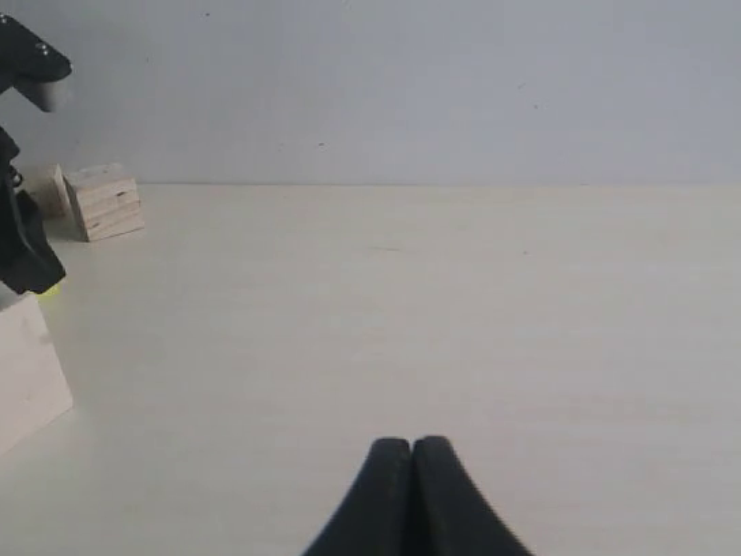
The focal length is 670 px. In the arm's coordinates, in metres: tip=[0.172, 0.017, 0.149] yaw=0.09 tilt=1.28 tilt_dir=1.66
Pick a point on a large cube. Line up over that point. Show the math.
Large cube: pixel (11, 387)
Going straight down, the gripper lands: below the picture
Gap right in the picture ≈ -0.214 m
Gap up in the picture ≈ 0.194 m
Picture right, in the arm's axes = (cos(yaw), sin(yaw)) = (cos(0.09), sin(0.09)) = (0.996, 0.090)
Picture up, in the arm's axes = (-sin(yaw), cos(yaw)) = (-0.090, 0.996)
Move = gap right · picture right + gap up · picture up = -0.214 · (0.996, 0.090) + 0.194 · (-0.090, 0.996) = (-0.231, 0.174) m
New position = tip + move = (0.172, 0.017) + (-0.231, 0.174) = (-0.059, 0.191) m
Length of the move = √((-0.231)² + 0.174²) = 0.289 m
Already lined up (within 0.02 m)? 0.289 ≥ 0.02, so no
